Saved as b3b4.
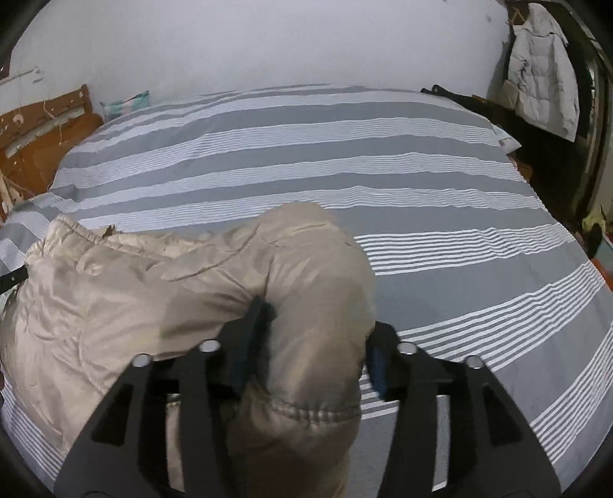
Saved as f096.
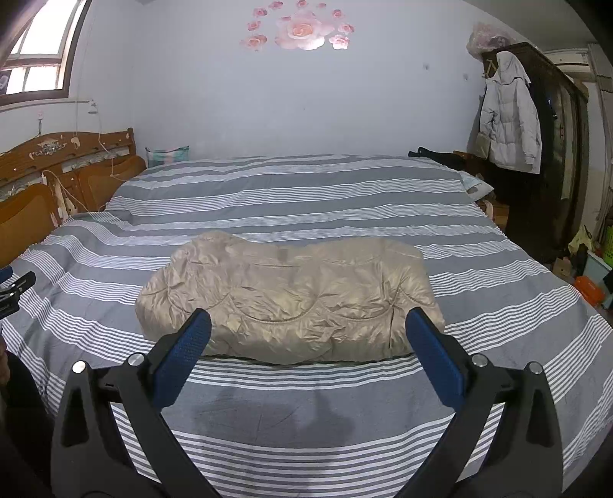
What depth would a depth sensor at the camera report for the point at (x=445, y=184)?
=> 42.7 inches.
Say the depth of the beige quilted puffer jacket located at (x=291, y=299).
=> 11.9 inches.
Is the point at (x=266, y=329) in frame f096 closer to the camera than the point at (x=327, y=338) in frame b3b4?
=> No.
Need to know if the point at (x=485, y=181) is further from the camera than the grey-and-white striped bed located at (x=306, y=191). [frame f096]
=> Yes.
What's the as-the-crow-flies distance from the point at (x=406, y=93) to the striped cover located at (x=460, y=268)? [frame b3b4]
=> 32.2 inches.
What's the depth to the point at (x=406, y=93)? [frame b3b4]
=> 30.0 inches.
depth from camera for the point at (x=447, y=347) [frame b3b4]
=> 8.1 inches.
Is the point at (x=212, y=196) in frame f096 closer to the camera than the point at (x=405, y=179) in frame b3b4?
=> No.
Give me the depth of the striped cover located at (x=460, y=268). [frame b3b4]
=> 11.8 inches.
